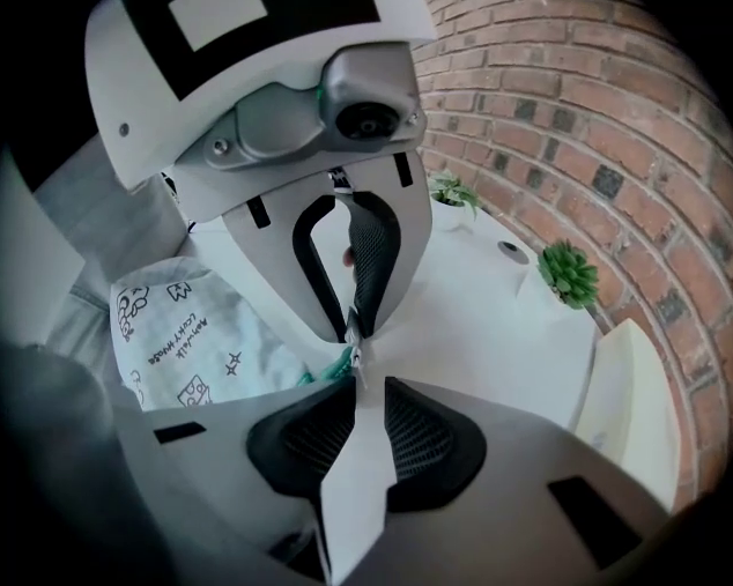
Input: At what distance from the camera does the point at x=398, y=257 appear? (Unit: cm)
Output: Approx. 10.7 centimetres
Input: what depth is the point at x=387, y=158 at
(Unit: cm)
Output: Approx. 8.1 centimetres
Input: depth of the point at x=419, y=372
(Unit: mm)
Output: Approx. 116 millimetres
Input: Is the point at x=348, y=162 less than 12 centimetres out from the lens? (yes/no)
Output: Yes
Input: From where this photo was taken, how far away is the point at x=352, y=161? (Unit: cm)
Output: Approx. 7.6 centimetres
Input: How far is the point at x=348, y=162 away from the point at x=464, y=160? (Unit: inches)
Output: Approx. 17.3 inches
